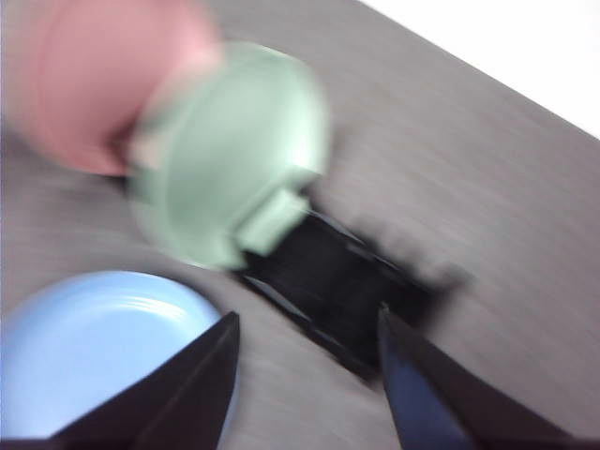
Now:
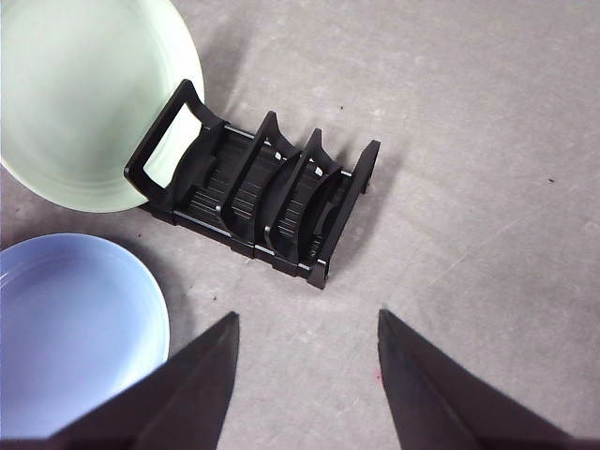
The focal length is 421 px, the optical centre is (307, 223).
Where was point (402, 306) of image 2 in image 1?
hidden
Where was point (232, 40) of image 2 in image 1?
[336, 136]
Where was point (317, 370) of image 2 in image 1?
out of view
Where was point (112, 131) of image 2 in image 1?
[225, 195]
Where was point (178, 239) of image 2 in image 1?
[248, 307]
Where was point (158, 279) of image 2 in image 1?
hidden
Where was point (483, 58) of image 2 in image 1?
[559, 214]
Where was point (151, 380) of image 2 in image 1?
on the gripper
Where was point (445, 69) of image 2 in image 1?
[523, 215]
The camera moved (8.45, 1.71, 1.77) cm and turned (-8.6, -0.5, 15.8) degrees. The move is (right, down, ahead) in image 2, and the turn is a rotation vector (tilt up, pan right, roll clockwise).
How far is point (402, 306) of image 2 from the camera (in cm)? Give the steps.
Match in image 1: hidden, so can't triangulate
Estimated depth ≈ 37.6 cm
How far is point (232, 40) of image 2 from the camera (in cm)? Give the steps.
Match in image 1: (336, 136)
Lens distortion: small
With the camera's turn undone = (336, 136) rotated by (8.6, 0.5, -15.8) degrees = (306, 63)
Parallax in x = 306 - 232 = 74 px
Pixels from centre = 306 - 307 = -1 px
Depth = (focal length * move right - pixels from centre * move ahead) / parallax = (421 * 8.45 - (-1) * 1.77) / 74 = (3557.45 - (-1.77)) / 74 = 3559.22 / 74 = 48.1 cm
